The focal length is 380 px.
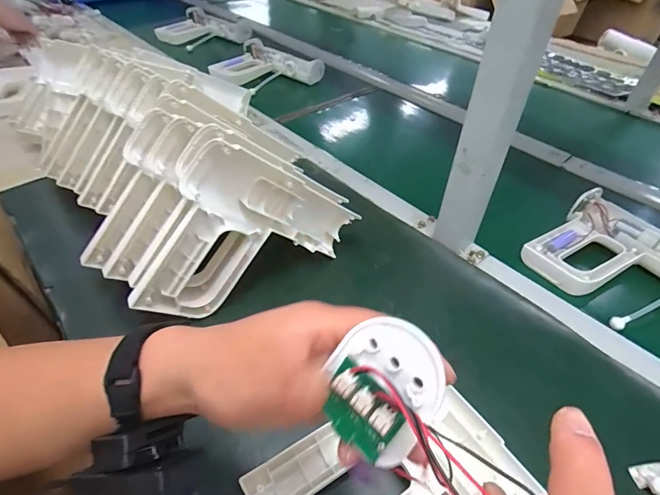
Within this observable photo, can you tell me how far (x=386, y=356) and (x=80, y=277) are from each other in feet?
1.620

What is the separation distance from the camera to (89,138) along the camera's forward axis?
51.4cm

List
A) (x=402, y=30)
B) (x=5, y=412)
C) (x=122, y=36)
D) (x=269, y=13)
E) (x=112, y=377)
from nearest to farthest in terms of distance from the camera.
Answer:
1. (x=112, y=377)
2. (x=5, y=412)
3. (x=122, y=36)
4. (x=402, y=30)
5. (x=269, y=13)

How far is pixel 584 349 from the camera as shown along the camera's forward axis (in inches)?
15.58

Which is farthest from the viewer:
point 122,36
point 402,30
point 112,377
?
point 402,30

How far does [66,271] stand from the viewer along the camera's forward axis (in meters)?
0.502

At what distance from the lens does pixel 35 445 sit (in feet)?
0.761

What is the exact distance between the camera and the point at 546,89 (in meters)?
0.927

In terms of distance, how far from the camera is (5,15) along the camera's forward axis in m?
0.900

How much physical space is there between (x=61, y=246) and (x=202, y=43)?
82.0cm

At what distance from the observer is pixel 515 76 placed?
34.3 cm

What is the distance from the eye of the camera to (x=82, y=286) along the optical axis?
514mm

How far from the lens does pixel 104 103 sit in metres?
0.491

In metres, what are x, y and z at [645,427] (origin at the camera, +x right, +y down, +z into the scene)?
(0.287, 0.163, 0.341)

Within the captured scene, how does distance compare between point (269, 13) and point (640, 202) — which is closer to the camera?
point (640, 202)

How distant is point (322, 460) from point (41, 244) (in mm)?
445

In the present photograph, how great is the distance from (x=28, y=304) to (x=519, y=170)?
72.8 centimetres

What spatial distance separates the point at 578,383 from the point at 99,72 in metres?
0.684

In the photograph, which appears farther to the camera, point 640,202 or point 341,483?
point 640,202

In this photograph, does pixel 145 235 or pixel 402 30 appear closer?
pixel 145 235

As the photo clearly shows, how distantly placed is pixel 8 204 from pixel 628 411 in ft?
2.618

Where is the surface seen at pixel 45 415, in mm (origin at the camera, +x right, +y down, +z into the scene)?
(-174, 102, 235)

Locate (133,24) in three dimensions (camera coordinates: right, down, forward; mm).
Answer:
(-736, -837, 1424)
